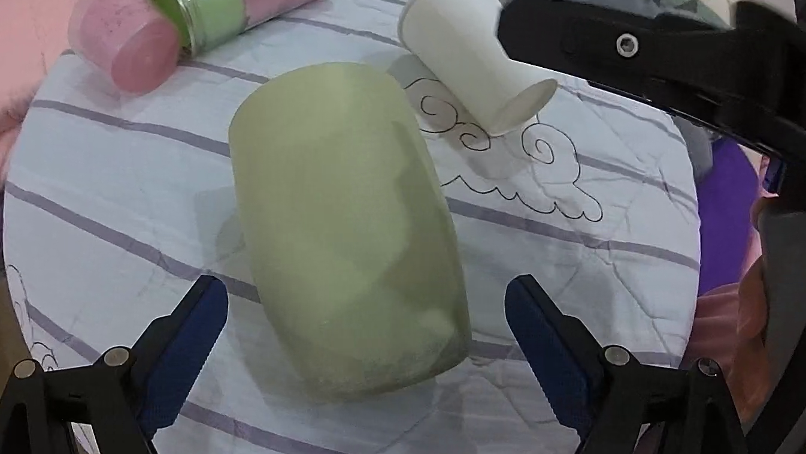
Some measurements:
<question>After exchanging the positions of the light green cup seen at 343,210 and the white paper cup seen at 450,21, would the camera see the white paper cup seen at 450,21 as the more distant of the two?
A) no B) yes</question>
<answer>A</answer>
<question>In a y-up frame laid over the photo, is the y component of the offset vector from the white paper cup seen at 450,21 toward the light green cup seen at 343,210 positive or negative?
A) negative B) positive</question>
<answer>A</answer>
